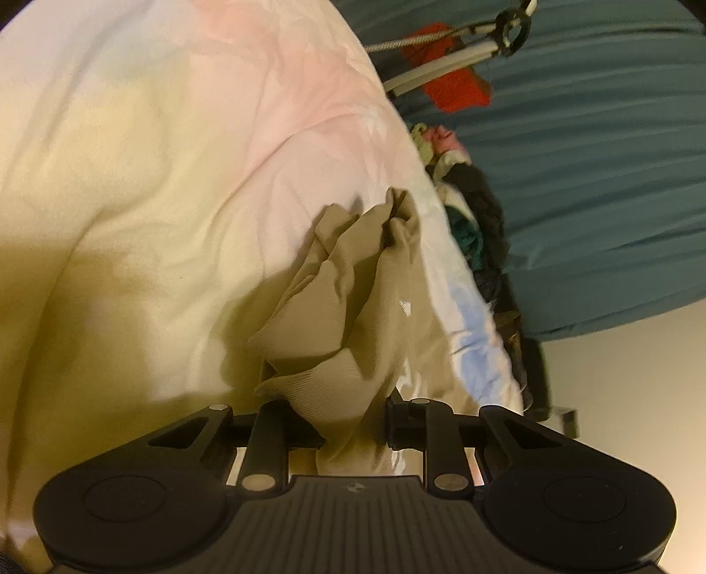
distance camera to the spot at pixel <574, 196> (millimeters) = 1356
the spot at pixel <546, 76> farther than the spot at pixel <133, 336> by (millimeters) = 939
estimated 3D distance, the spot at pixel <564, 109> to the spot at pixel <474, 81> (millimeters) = 621
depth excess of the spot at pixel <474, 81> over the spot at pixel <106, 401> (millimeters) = 817
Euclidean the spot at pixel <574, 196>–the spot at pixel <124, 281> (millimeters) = 1817
